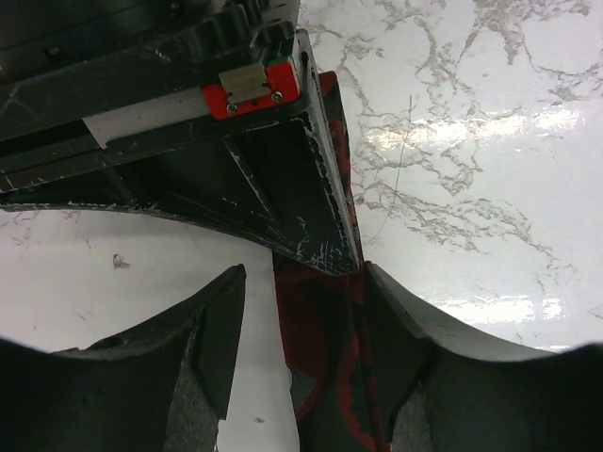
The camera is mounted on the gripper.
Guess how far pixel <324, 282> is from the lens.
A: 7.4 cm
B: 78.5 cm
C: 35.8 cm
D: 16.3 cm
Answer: D
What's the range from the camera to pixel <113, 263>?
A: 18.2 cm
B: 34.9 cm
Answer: A
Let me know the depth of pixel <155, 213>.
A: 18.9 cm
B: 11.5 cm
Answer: B
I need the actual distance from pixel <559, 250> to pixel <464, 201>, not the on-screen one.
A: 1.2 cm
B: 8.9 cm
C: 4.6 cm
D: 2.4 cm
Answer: C
